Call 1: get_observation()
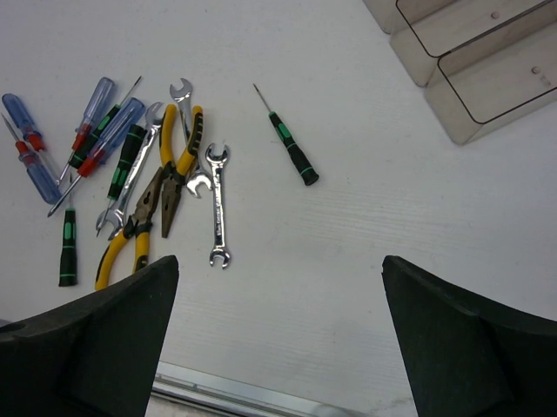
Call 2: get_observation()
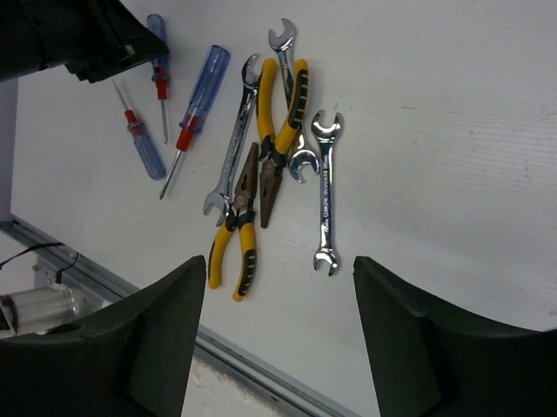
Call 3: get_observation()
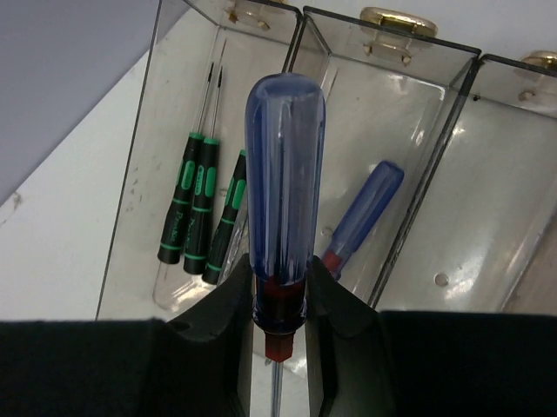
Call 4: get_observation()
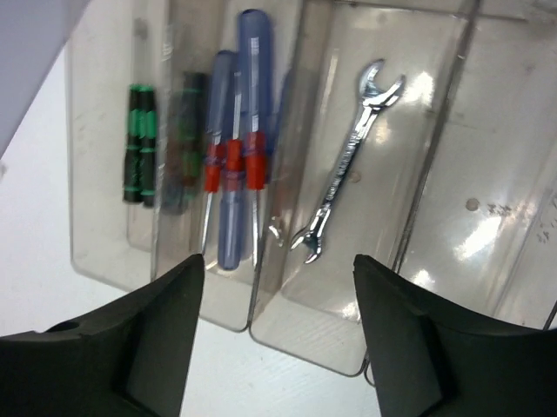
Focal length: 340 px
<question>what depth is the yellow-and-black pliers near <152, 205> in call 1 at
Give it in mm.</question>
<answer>That's 410 mm.</answer>
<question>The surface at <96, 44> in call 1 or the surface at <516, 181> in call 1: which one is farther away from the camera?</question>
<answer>The surface at <96, 44> in call 1 lies farther out.</answer>
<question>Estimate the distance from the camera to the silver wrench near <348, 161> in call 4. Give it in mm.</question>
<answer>Looks like 244 mm.</answer>
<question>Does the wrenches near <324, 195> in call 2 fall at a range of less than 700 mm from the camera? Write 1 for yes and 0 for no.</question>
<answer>1</answer>
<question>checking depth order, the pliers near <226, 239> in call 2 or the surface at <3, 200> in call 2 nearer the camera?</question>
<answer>Looks like the pliers near <226, 239> in call 2.</answer>
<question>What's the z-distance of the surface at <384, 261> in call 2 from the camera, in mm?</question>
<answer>Around 290 mm.</answer>
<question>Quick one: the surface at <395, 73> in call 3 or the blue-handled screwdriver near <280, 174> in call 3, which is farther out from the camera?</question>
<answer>Looks like the surface at <395, 73> in call 3.</answer>
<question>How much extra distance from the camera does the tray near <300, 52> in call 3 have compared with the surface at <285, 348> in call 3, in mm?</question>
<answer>The tray near <300, 52> in call 3 is 44 mm farther back.</answer>
